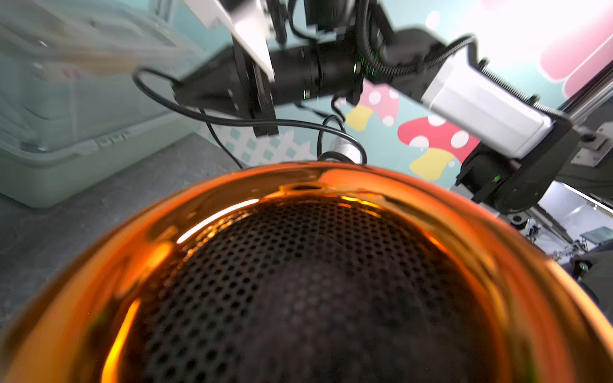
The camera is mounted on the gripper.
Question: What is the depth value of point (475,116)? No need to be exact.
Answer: Roughly 259 millimeters from the viewpoint.

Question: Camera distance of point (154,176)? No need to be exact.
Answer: 459 millimeters from the camera.

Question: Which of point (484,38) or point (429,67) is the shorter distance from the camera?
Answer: It's point (429,67).

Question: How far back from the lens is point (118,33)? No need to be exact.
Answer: It's 363 millimeters away.

